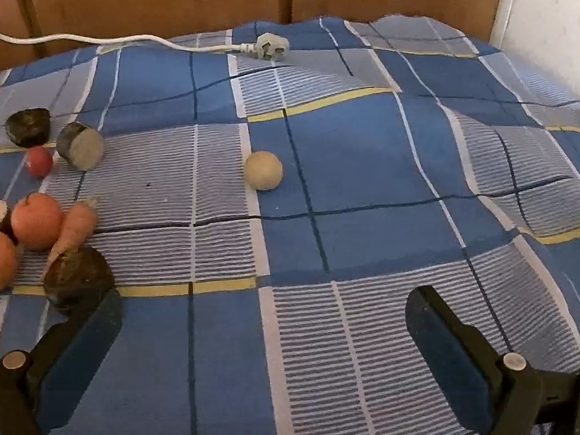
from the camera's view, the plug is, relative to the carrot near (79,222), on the right.
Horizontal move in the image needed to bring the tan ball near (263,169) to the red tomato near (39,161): left.
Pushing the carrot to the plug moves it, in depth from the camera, farther
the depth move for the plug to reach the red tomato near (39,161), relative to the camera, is closer
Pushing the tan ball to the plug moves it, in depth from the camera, farther
